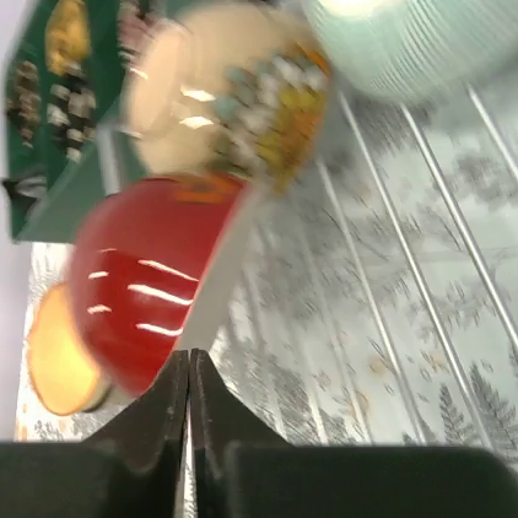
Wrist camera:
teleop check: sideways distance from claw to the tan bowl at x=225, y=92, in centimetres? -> right: 1.5 centimetres
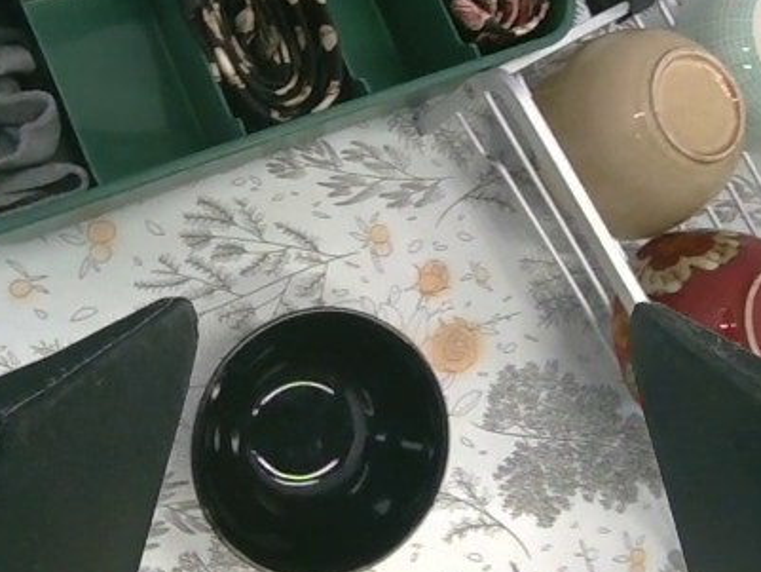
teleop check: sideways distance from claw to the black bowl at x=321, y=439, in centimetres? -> left: 4.5 centimetres
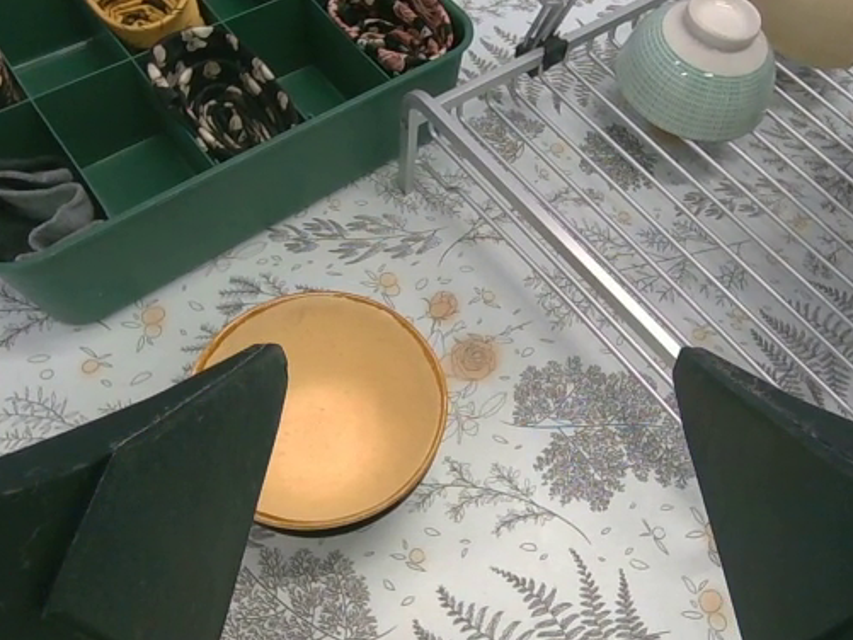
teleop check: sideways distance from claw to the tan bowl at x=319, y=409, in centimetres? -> left: 7.3 centimetres
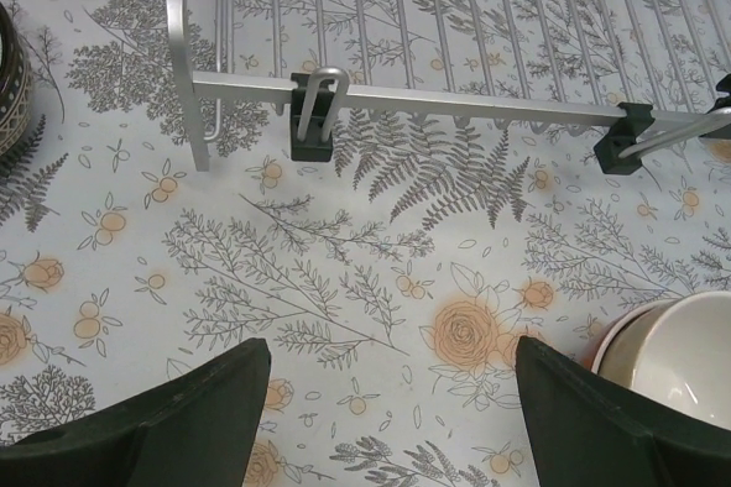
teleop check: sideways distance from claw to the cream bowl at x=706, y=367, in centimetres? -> right: 17.2 centimetres
